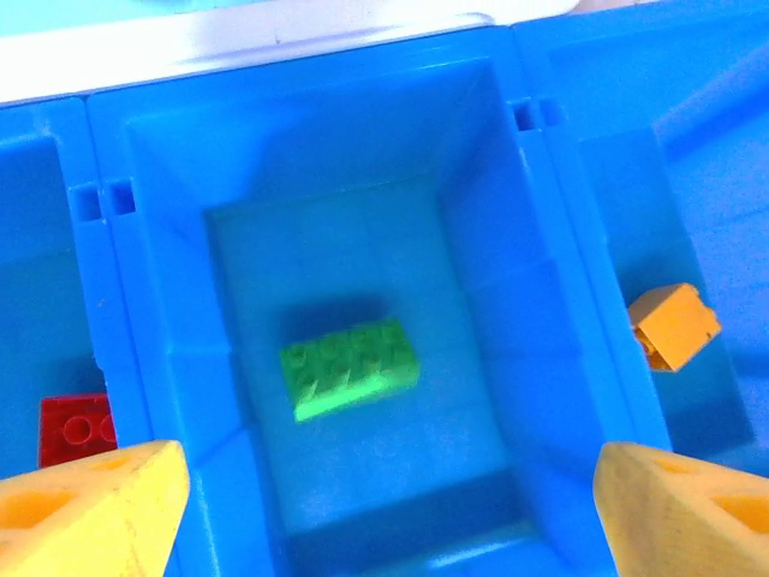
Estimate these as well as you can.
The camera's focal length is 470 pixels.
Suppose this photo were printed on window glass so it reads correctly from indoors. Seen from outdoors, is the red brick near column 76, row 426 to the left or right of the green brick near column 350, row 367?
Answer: right
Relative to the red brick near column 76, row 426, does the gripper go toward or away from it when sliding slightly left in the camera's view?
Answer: toward
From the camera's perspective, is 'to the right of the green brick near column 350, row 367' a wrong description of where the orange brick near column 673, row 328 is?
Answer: no
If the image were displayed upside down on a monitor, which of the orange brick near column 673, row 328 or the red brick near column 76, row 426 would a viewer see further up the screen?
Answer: the red brick
